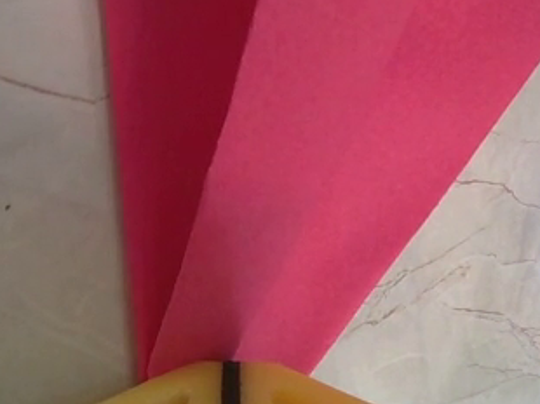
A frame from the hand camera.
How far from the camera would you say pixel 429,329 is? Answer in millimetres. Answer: ~127 millimetres
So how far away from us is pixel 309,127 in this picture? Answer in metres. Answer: ~0.087 metres
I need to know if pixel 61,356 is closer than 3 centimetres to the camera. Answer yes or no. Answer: no
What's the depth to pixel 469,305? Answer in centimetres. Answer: ~13.3 centimetres
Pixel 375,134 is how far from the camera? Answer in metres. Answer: ~0.097 metres
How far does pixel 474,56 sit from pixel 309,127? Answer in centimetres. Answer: ~3.5 centimetres
